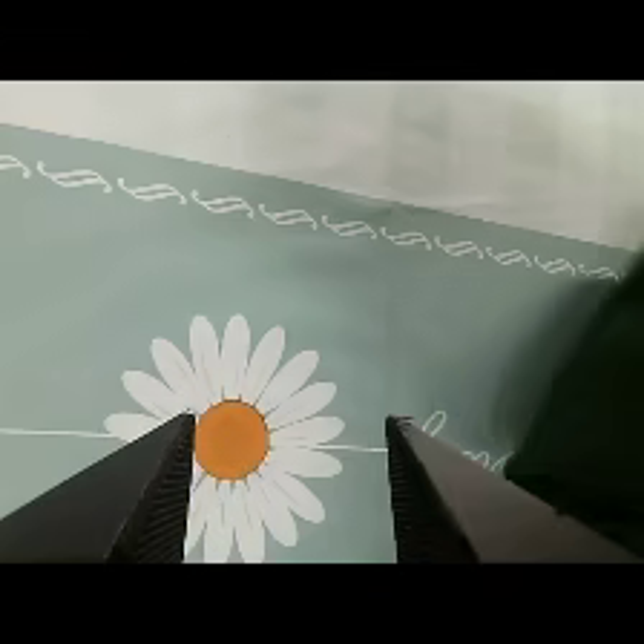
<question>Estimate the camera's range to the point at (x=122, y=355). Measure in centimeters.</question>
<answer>31.7 centimeters</answer>
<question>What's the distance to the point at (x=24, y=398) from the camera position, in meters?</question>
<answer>0.300 meters</answer>
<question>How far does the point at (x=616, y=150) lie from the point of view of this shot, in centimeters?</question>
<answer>44.5 centimeters</answer>
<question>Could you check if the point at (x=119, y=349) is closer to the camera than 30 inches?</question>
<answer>yes</answer>
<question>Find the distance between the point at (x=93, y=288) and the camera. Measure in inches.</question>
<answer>12.4 inches</answer>
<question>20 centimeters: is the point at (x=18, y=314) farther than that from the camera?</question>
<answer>yes</answer>
